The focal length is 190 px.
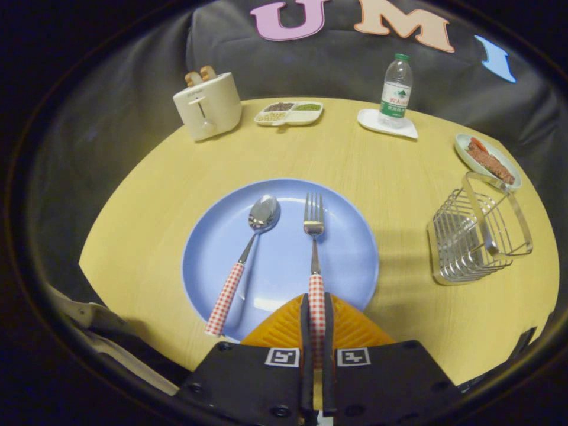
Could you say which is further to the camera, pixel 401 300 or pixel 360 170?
pixel 360 170

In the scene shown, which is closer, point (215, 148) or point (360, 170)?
point (360, 170)

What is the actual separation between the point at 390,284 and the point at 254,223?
187 mm

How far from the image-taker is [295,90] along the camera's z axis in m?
0.565

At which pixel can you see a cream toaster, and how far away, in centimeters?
[208,105], 34.8 centimeters

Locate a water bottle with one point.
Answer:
(396,92)

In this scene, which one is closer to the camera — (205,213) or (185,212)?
(205,213)

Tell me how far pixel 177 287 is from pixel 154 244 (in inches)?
4.22

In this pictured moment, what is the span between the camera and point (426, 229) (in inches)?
8.31

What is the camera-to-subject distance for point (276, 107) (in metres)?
0.455

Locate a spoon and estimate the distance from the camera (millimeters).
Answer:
(236, 273), 191 millimeters

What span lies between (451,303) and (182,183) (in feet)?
1.637

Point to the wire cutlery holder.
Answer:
(475, 236)

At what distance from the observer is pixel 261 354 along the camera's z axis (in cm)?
6.2

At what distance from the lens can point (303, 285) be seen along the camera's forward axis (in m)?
0.199

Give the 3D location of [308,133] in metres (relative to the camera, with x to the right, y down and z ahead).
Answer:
(0.046, -0.195, 0.380)

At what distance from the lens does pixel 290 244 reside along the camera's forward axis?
23.2cm

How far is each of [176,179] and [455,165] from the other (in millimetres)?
587

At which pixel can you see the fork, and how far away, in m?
[314,236], 0.214 m

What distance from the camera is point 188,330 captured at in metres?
0.187

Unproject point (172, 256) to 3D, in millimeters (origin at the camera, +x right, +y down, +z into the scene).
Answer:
(-176, 72, 257)

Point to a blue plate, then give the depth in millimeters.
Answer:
(345, 260), 202 millimeters

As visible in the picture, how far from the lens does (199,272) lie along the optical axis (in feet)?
0.705
